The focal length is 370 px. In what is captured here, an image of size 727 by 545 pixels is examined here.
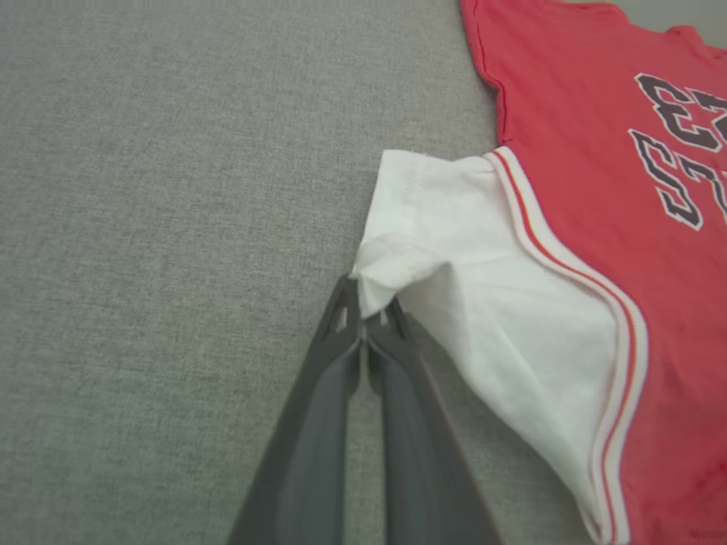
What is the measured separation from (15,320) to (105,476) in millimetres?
59

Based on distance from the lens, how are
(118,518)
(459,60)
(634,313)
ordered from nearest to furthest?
1. (118,518)
2. (634,313)
3. (459,60)

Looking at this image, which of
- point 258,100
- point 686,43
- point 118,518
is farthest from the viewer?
point 686,43

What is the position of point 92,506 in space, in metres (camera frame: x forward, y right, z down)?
(0.099, -0.076, 0.066)

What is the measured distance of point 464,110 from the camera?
201 millimetres

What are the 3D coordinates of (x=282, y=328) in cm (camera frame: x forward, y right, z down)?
(12.8, -2.9, 2.0)

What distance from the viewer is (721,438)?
0.455ft

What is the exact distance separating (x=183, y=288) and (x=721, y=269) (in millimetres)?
242

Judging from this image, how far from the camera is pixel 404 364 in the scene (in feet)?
0.239

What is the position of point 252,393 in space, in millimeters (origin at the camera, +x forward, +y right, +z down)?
(119, -36, 39)

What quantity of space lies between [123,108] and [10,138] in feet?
0.151

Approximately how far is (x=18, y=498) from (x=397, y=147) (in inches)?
7.33

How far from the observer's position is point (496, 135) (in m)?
0.196

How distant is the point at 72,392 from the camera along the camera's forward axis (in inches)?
4.26

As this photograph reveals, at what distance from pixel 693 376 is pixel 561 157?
0.379 ft

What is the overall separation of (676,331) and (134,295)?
0.210 m

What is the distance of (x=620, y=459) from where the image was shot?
126 mm

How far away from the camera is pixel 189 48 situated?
7.43 inches

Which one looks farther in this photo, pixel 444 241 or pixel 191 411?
pixel 444 241

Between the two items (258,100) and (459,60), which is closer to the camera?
(258,100)

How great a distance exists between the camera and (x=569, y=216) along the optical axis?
0.175m

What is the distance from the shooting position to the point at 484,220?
0.529ft
